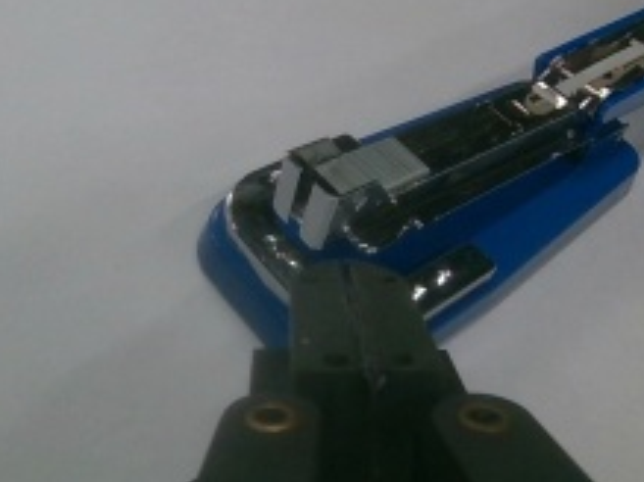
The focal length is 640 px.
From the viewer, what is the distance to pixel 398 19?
0.815ft

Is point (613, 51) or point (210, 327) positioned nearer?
point (210, 327)

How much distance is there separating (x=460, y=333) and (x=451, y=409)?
0.086m

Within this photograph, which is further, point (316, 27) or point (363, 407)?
point (316, 27)

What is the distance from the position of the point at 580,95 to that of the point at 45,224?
143 mm

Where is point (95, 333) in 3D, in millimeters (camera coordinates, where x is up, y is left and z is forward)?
(-20, 49, 134)

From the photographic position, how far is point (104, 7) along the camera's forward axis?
21.5 cm

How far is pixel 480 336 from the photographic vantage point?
15.6 centimetres

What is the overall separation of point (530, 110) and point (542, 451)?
121mm

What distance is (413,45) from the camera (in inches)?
9.36

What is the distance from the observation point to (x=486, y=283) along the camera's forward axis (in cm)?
15.5

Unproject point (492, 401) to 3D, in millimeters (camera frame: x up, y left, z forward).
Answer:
(-18, -19, 73)

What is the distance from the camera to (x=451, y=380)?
0.080 metres

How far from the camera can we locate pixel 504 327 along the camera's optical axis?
0.160 m

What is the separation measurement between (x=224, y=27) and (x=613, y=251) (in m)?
0.143

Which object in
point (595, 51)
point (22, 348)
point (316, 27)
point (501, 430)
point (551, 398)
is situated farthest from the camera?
point (316, 27)

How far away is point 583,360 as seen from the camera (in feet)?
0.519

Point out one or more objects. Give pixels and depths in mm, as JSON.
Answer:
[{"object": "blue stapler", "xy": [480, 174], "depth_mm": 157}]
